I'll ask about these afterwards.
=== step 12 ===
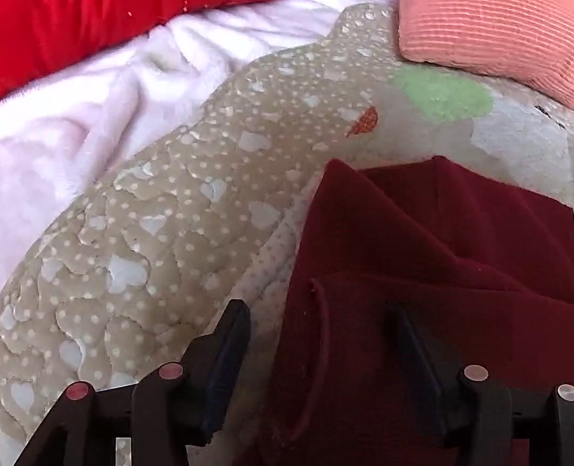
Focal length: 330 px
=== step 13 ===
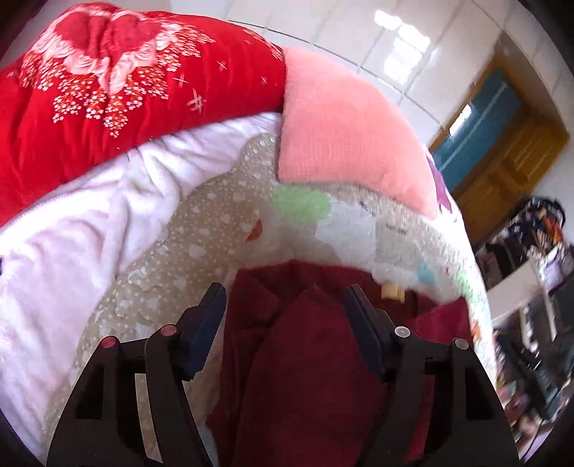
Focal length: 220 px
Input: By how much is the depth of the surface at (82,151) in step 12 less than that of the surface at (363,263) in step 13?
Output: 13.0 cm
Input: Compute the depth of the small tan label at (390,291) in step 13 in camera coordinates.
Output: 26.5 cm
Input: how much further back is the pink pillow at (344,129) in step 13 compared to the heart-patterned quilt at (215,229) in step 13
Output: 7.1 cm
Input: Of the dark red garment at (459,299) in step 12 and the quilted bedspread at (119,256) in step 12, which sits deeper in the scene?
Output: The quilted bedspread
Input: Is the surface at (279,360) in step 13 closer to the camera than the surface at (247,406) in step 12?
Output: No
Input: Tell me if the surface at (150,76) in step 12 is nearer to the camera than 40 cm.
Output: Yes
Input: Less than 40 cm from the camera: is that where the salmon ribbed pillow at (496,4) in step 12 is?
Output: Yes
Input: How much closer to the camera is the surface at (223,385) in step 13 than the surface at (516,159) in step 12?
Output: 5.7 cm
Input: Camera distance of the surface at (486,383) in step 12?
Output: 6.2 cm
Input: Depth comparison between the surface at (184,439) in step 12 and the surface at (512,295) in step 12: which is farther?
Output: The surface at (512,295) in step 12
